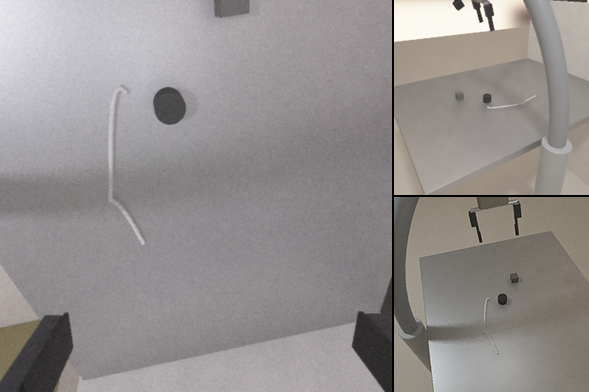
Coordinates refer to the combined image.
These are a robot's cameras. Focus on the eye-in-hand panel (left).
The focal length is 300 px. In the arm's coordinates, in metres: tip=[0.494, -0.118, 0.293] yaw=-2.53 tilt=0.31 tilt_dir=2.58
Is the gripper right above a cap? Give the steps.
Cap: pixel (169, 106)
Where the gripper would land: (157, 106)
Gap right in the image ≈ 0.013 m
Gap up in the image ≈ -0.002 m
Image right, in the arm's axes = (cos(yaw), sin(yaw)) = (cos(-2.53), sin(-2.53)) = (-0.819, -0.574)
Image up, in the arm's axes = (-sin(yaw), cos(yaw)) = (0.574, -0.819)
Move = gap right × image right + gap up × image up = 0.013 × (-0.819, -0.574) + (-0.002) × (0.574, -0.819) = (-0.012, -0.006) m
Target = tip + move = (0.494, -0.118) + (-0.012, -0.006) = (0.482, -0.124) m
Length of the move = √((-0.012)² + (-0.006)²) = 0.013 m
Lined up (within 0.02 m)? 0.013 < 0.02, so yes
